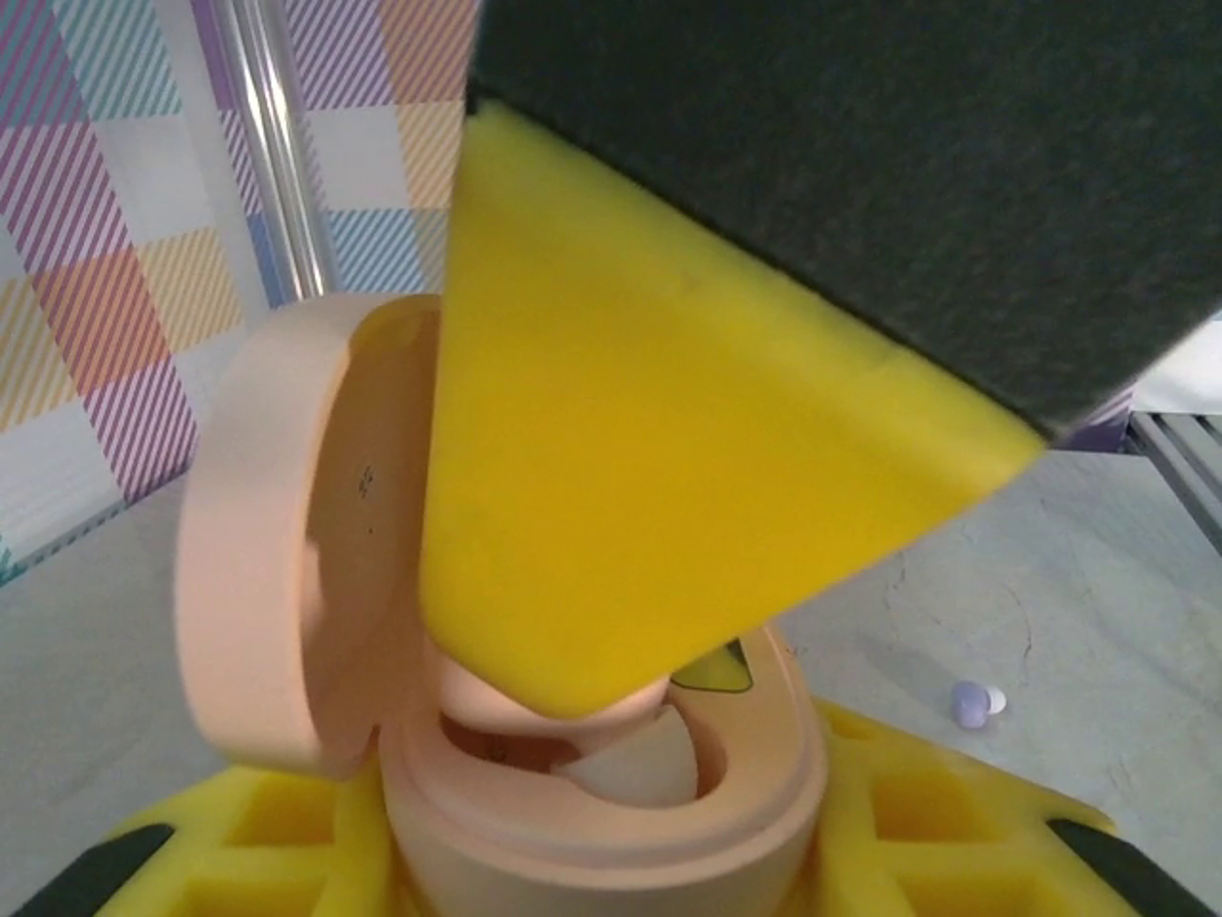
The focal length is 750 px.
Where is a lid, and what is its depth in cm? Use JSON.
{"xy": [302, 505], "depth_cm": 4.5}
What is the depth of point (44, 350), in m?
0.509
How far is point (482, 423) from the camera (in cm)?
4.4
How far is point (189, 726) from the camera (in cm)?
35.1
